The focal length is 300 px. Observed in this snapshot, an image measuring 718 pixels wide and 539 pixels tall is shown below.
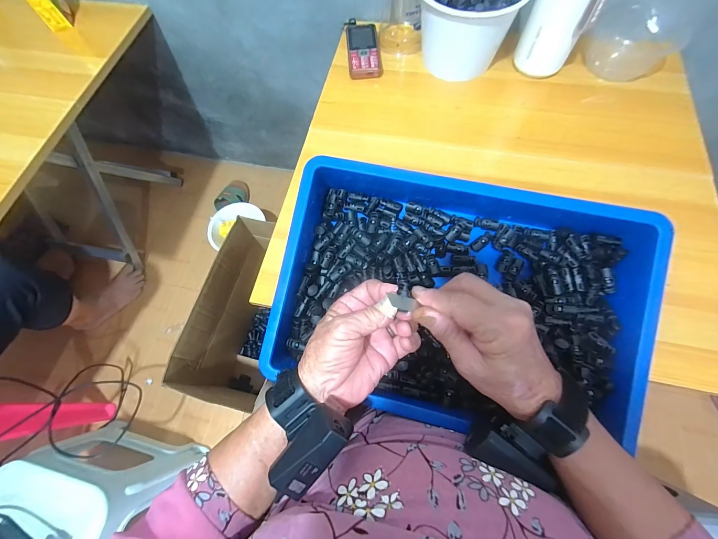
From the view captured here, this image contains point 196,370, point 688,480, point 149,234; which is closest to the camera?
point 196,370

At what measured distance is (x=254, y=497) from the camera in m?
0.261

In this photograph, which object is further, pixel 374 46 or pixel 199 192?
pixel 199 192

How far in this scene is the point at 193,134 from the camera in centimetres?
105.8

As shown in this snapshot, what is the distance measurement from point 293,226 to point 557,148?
0.438 metres

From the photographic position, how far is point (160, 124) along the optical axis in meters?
1.022

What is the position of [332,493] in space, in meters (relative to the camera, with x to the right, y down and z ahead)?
(-0.021, 0.178, 0.240)

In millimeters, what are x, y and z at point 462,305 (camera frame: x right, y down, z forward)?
(84, 29, 245)

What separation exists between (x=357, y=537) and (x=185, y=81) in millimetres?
1073

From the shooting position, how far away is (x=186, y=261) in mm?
984

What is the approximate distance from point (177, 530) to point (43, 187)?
3.929 ft

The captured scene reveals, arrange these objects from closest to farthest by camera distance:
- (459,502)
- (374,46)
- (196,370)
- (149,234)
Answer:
1. (459,502)
2. (374,46)
3. (196,370)
4. (149,234)

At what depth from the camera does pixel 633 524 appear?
220 mm

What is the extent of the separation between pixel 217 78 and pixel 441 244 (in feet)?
2.672

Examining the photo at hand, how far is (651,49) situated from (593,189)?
0.951ft

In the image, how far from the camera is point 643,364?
28.0 centimetres

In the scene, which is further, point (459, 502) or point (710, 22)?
point (710, 22)

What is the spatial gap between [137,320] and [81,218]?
0.518 metres

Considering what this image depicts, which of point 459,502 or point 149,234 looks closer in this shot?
point 459,502

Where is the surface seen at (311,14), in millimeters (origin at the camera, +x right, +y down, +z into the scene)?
(-99, -523, 619)

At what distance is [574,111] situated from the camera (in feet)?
1.647

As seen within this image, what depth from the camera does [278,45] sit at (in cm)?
67.9

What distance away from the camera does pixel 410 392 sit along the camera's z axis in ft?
1.020
